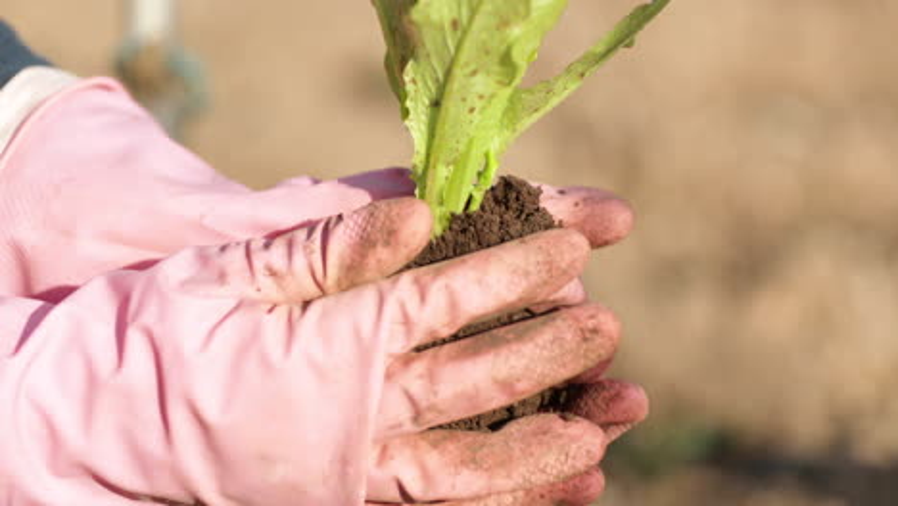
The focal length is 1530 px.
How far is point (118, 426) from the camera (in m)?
0.439
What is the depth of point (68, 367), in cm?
44.4
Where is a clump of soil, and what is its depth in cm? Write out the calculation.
Pixel: (482, 234)
Opposite edges: (497, 181), (501, 426)
Size in pixels = √((501 - 497)² + (426 - 181)²) = 245 px
True size ≈ 7.5 cm
Depth = focal length · true size / size in pixels = 1530 · 7.5 / 245 = 46.8 cm
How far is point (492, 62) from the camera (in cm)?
43.5
